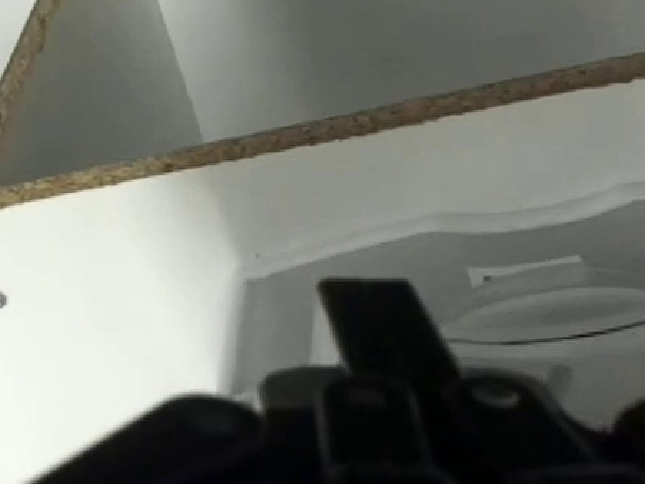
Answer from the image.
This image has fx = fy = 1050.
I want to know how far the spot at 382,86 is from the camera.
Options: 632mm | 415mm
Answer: 632mm
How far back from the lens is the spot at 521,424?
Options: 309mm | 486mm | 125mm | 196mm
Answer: 125mm
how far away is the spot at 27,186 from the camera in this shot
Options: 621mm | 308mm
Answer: 308mm
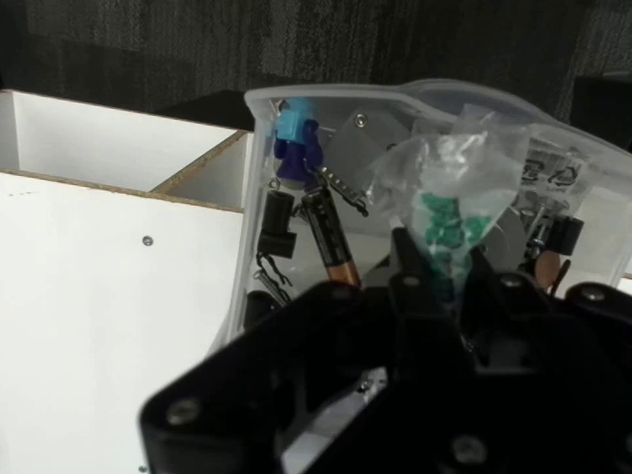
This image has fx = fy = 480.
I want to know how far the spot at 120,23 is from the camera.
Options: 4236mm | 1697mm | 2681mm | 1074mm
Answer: 1074mm
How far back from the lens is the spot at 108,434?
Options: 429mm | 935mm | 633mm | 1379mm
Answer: 429mm
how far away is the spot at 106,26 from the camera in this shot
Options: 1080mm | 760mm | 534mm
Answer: 1080mm
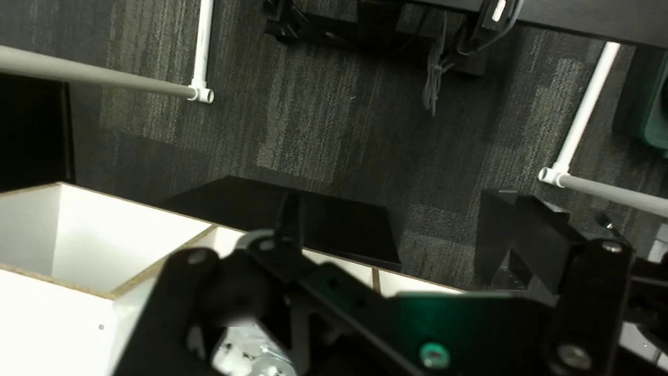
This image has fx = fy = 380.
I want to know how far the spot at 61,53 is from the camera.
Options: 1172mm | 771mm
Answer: 1172mm
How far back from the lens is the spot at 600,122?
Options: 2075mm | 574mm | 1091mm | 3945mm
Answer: 1091mm
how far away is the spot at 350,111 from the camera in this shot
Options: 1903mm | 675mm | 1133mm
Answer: 1133mm
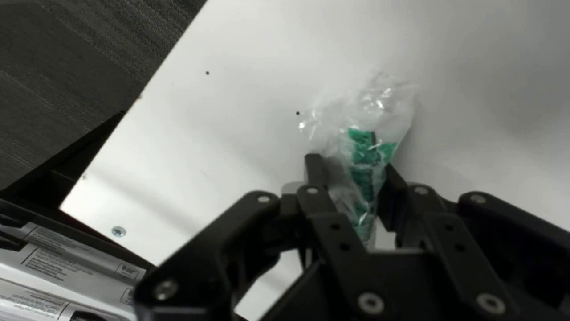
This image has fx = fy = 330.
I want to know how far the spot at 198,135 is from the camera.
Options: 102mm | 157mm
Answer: 157mm
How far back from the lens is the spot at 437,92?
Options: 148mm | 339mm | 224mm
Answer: 148mm
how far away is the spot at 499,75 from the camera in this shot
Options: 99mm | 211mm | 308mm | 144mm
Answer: 144mm
